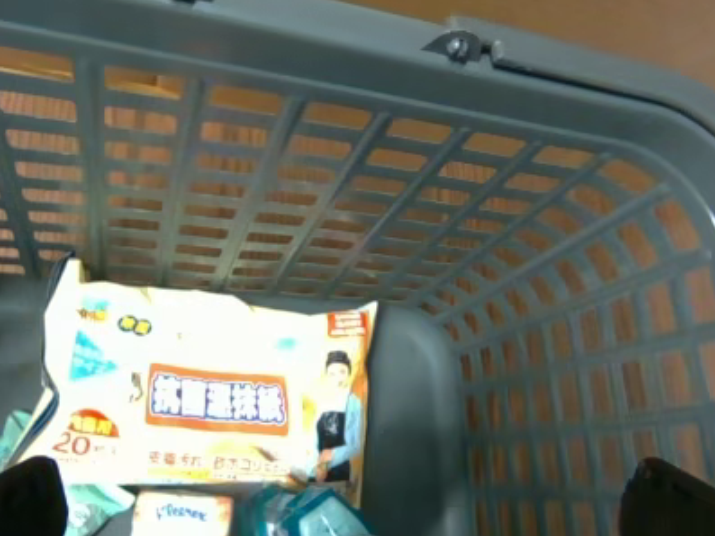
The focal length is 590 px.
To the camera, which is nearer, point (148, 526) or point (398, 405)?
point (148, 526)

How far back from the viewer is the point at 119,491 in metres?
0.33

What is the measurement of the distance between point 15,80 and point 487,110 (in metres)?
0.18

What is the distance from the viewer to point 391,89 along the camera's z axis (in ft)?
0.73

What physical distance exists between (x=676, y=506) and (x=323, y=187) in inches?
8.71

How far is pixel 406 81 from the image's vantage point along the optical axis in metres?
0.22

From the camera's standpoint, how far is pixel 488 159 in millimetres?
269

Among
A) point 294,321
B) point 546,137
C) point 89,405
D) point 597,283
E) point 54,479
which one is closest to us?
point 54,479

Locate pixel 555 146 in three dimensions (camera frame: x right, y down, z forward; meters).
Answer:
(0.088, -0.054, 0.265)

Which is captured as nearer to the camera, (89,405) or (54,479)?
(54,479)

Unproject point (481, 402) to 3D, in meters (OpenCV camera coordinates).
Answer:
(0.087, 0.095, 0.412)

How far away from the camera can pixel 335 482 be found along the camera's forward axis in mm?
357

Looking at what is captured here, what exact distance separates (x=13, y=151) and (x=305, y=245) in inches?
5.93

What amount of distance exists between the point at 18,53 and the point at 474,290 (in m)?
0.29

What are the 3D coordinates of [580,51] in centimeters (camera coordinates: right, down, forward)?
(8.8, -8.5, 23.4)

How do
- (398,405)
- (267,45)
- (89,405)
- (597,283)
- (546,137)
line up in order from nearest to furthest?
(267,45)
(546,137)
(89,405)
(597,283)
(398,405)

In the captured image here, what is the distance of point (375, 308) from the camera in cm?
40.9

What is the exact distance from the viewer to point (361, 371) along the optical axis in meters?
0.39

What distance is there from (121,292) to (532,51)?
0.825ft

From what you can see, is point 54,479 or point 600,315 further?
point 600,315

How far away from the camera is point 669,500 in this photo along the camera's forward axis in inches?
3.19

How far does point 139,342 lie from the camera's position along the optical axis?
33.8cm

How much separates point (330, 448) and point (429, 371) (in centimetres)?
11.9
